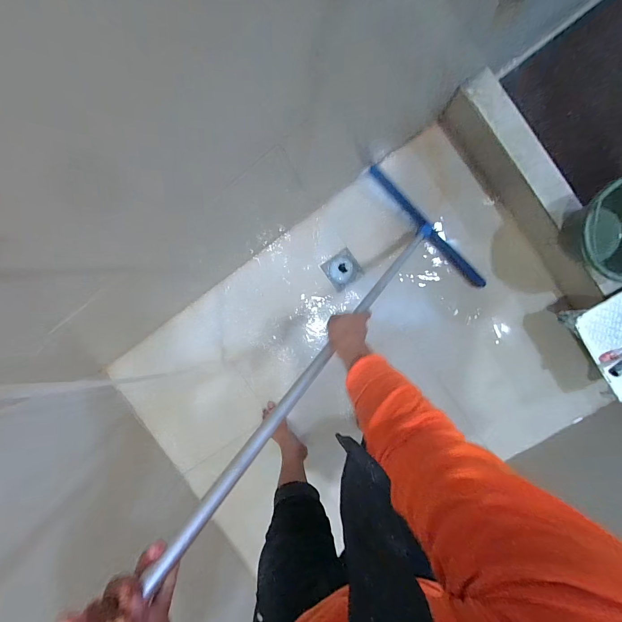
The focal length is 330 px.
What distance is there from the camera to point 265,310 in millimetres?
1247

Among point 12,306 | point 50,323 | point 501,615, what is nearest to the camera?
point 501,615

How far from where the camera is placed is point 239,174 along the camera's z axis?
3.717 feet

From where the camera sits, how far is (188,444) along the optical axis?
1.328 m

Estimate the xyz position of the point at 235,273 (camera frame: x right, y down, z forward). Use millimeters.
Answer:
(-277, -140, 1225)

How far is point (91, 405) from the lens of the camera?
1217 mm

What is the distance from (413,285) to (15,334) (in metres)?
1.307

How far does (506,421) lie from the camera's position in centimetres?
137.7

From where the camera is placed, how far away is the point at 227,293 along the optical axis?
1.234m

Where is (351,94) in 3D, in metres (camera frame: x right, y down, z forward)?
(0.130, -0.696, 1.066)

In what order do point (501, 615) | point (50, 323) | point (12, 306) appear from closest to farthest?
point (501, 615) → point (12, 306) → point (50, 323)

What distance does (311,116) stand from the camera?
3.564 ft

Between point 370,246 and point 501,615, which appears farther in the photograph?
point 370,246

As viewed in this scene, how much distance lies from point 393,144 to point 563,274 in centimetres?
70.0

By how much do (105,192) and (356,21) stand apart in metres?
0.909

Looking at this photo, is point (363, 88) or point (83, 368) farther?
point (83, 368)

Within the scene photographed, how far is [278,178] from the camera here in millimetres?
1148

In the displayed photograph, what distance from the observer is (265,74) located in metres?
1.009

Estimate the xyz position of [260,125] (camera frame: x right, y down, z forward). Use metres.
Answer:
(-0.165, -0.607, 1.085)

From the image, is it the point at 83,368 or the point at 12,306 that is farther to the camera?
the point at 83,368

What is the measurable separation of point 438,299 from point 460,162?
1.512ft

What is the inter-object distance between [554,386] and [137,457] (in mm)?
1592

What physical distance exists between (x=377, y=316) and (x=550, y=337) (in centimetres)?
62.6
